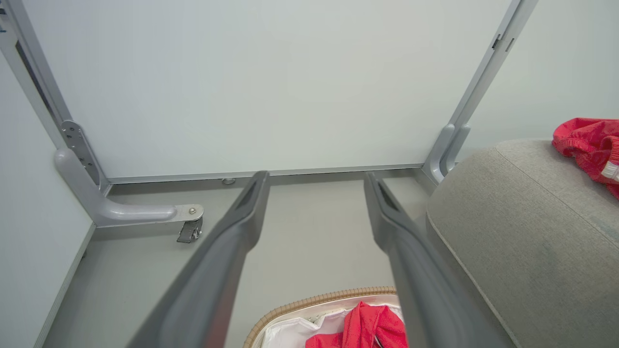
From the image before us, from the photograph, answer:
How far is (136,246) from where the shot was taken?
524mm

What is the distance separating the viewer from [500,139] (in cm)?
83.7

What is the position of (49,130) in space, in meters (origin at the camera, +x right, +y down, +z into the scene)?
(-0.417, -0.056, 0.352)

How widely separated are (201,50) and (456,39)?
1.913 ft

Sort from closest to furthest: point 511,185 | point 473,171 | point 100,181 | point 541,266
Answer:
1. point 541,266
2. point 511,185
3. point 473,171
4. point 100,181

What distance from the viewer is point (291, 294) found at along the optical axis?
1.621ft

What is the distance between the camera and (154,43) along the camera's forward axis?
413 millimetres

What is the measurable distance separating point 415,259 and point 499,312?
0.51m

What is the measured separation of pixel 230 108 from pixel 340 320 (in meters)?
0.47

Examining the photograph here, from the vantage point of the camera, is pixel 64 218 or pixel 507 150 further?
pixel 507 150

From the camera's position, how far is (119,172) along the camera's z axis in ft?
1.82

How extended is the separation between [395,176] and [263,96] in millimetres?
566

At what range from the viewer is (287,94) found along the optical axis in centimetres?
54.0

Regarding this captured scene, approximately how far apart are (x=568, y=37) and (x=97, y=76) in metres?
1.18

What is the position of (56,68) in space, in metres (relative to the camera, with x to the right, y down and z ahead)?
(-0.454, -0.174, 0.392)

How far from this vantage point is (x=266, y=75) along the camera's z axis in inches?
19.74

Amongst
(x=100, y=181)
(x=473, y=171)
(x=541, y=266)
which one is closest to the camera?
(x=541, y=266)

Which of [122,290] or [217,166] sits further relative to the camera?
[217,166]

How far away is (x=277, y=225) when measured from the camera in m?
0.62

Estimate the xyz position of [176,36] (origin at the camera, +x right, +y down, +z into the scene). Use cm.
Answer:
(-24.1, -23.4, 41.5)

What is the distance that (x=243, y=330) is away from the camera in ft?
1.41

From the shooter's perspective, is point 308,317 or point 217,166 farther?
point 217,166
